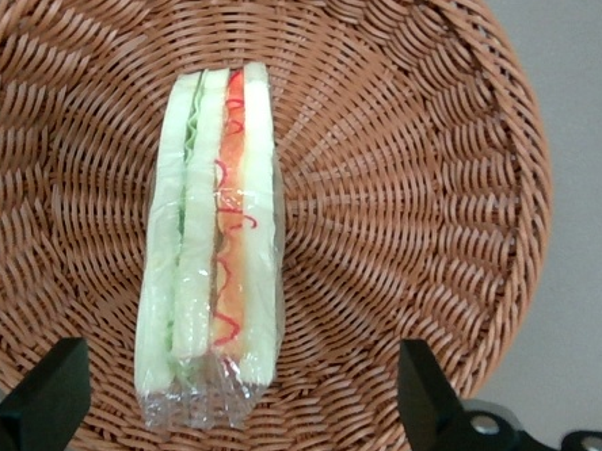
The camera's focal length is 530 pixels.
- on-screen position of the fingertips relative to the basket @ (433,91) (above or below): below
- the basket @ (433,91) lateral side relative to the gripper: right
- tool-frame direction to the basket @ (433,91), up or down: up
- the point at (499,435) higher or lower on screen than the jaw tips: lower
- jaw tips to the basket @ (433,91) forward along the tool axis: 125 mm
